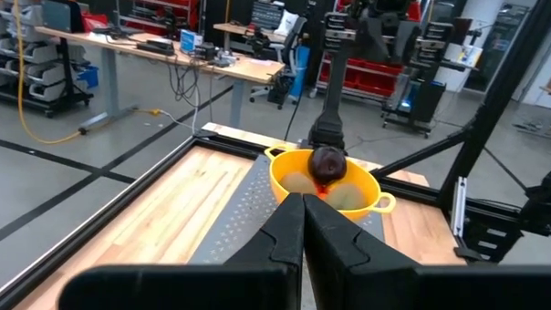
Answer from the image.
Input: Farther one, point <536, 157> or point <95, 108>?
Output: point <536, 157>
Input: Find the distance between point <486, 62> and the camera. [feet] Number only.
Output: 14.2
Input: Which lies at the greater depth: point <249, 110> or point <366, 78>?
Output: point <366, 78>
